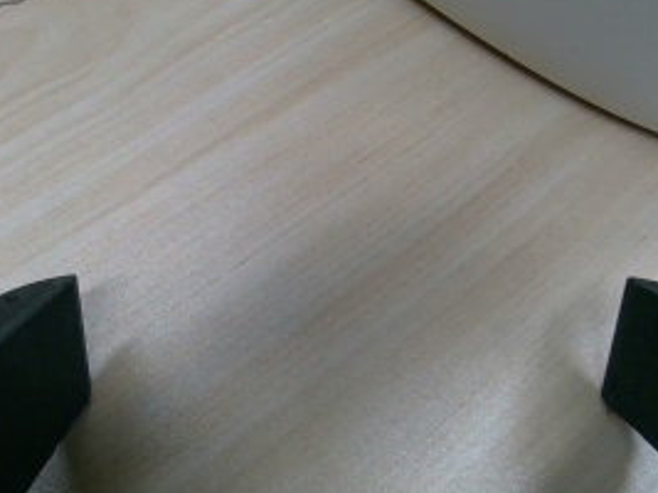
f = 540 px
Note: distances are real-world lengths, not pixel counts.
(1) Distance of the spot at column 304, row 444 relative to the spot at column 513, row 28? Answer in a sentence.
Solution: Measured in 3D, the distance from the spot at column 513, row 28 to the spot at column 304, row 444 is 10.6 centimetres.
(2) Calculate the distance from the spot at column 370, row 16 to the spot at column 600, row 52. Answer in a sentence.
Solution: The distance separating the spot at column 370, row 16 and the spot at column 600, row 52 is roughly 5.7 centimetres.
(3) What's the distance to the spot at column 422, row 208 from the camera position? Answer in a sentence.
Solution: Relative to the camera, the spot at column 422, row 208 sits at a depth of 11.8 centimetres.
